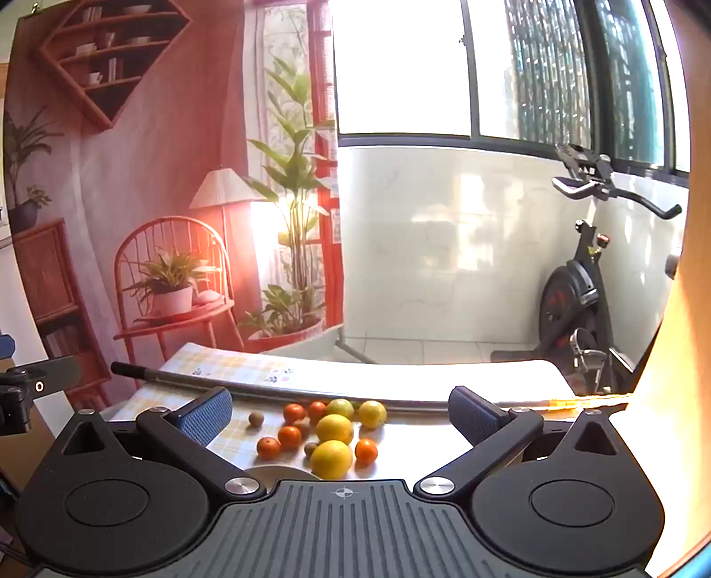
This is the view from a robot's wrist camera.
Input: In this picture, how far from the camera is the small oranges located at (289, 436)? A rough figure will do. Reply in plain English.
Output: 49cm or so.
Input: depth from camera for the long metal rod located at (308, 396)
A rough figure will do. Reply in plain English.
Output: About 59cm.
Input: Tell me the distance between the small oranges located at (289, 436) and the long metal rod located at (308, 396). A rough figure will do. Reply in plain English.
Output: Roughly 11cm in a straight line.
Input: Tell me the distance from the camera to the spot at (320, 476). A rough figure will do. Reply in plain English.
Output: The camera is 42cm from the spot at (320, 476).
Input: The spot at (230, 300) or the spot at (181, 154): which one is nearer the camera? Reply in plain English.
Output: The nearer one is the spot at (181, 154).
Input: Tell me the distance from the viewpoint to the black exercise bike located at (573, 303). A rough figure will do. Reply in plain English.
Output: It's 106cm away.
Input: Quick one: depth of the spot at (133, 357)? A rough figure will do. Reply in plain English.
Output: About 100cm.
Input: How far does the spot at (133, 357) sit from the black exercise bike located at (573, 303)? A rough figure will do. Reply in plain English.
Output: That's roughly 165cm.
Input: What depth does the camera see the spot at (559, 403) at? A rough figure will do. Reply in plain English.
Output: Maybe 50cm.
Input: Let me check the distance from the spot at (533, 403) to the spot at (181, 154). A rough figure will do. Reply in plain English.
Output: Roughly 115cm.
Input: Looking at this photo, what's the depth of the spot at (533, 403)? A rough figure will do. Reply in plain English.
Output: It's about 51cm away.
